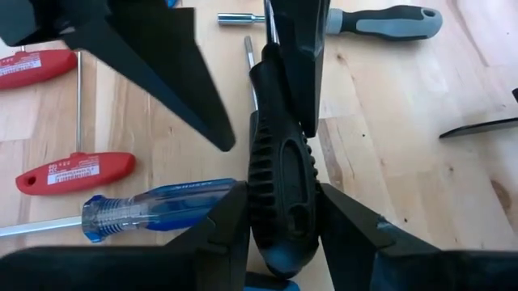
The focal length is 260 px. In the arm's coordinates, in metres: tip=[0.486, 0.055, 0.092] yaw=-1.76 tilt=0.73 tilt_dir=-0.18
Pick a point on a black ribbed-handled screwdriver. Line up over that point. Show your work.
Black ribbed-handled screwdriver: at (278, 190)
Going straight down, the gripper lands at: (285, 190)
Error right in the image ≈ -0.004 m
Error up in the image ≈ -0.004 m
Image right, in the arm's axes = (cos(yaw), sin(yaw)) = (cos(-1.76), sin(-1.76)) = (-0.188, -0.982)
Image up, in the arm's axes = (-sin(yaw), cos(yaw)) = (0.982, -0.188)
Move = error right × image right + error up × image up = -0.004 × (-0.188, -0.982) + (-0.004) × (0.982, -0.188) = (-0.003, 0.005) m
Goal = tip + move = (0.486, 0.055) + (-0.003, 0.005) = (0.483, 0.060) m
Length of the move = √((-0.003)² + 0.005²) = 0.006 m
Already lined up (within 0.02 m)? 0.006 < 0.02, so yes
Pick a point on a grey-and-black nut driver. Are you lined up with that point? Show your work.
Grey-and-black nut driver: at (380, 23)
Going straight down, the gripper lands at: (285, 190)
Error right in the image ≈ 0.094 m
Error up in the image ≈ 0.163 m
Image right, in the arm's axes = (cos(yaw), sin(yaw)) = (cos(-1.76), sin(-1.76)) = (-0.188, -0.982)
Image up, in the arm's axes = (-sin(yaw), cos(yaw)) = (0.982, -0.188)
Move = error right × image right + error up × image up = 0.094 × (-0.188, -0.982) + 0.163 × (0.982, -0.188) = (0.142, -0.123) m
Goal = tip + move = (0.486, 0.055) + (0.142, -0.123) = (0.628, -0.068) m
Length of the move = √(0.142² + (-0.123)²) = 0.188 m
Lined up (within 0.02 m)? 0.188 ≥ 0.02, so no
